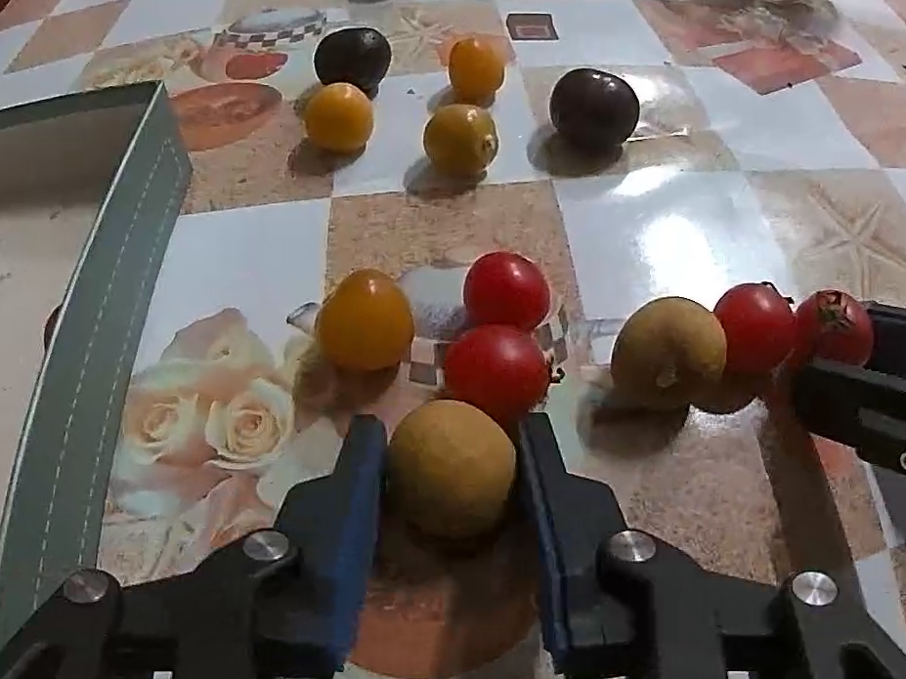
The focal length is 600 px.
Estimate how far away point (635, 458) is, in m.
0.125
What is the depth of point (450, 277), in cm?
15.6
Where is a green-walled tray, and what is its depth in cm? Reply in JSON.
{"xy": [121, 293], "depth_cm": 12.9}
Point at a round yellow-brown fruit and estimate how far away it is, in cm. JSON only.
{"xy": [450, 470], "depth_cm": 10.4}
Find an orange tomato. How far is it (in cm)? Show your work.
Pixel: (365, 319)
Edge pixels: (353, 272), (373, 372)
Size in the image = sqrt((373 - 353)^2 + (372 - 272)^2) = 102 px
Physical size: about 2.3 cm
Distance = focal length * physical size / size in the image = 600 * 2.3 / 102 = 13.5 cm
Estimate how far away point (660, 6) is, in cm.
25.1
